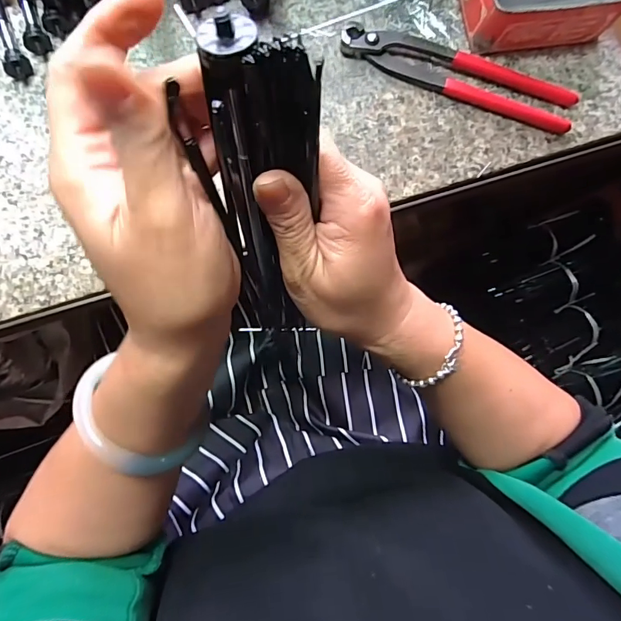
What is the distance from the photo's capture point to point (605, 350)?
105.7 centimetres

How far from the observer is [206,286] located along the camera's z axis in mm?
151

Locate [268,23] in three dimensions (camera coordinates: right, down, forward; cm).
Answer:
(-3.5, -24.4, 34.1)

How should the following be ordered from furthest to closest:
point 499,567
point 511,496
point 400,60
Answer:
1. point 400,60
2. point 511,496
3. point 499,567

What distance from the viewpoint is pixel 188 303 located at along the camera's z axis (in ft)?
0.49

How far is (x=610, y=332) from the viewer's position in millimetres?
1032

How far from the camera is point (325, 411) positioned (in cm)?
45.9

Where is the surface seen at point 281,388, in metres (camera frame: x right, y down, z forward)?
(-0.032, 0.082, 0.482)

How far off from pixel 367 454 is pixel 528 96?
0.32m

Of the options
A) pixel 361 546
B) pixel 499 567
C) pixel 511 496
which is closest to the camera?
pixel 499 567

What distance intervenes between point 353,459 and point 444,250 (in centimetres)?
75.2

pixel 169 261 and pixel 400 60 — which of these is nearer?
pixel 169 261

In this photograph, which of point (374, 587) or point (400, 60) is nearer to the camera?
point (374, 587)

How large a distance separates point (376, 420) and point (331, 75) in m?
0.33

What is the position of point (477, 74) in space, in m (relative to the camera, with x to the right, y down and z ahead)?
(0.140, -0.199, 0.346)

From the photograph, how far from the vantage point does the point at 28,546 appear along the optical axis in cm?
23.7

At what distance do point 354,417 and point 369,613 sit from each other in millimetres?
234

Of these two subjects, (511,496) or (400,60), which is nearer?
(511,496)

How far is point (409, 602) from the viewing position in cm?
21.9

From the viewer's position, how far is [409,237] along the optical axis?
1.06 metres

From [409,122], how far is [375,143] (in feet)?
0.11

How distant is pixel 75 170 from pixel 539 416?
0.29m

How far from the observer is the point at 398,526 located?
25.8 cm
